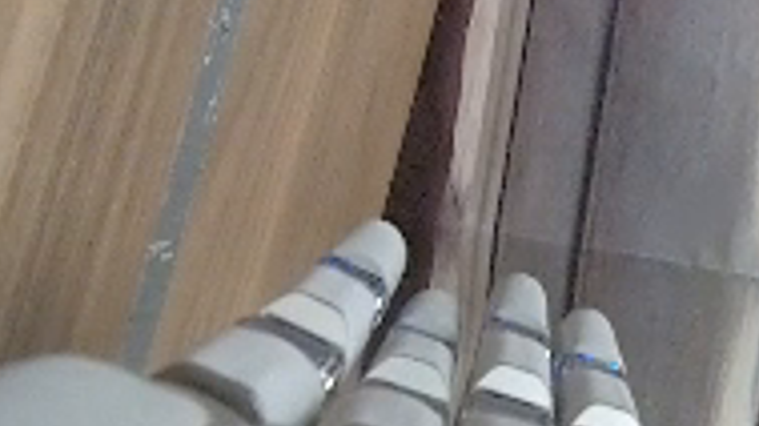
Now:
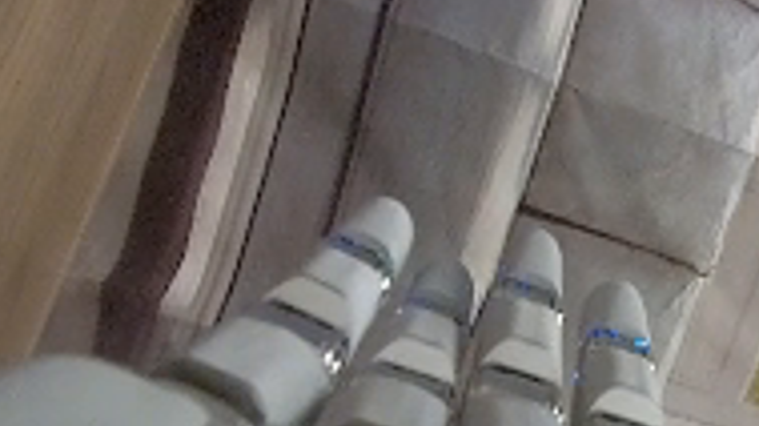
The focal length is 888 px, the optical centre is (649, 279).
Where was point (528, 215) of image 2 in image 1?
out of view
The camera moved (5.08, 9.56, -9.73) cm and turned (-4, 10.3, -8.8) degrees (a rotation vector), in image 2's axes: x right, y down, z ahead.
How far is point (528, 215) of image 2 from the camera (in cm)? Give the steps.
Match in image 1: out of view, so can't triangulate
Depth by eye ~ 64.0 cm
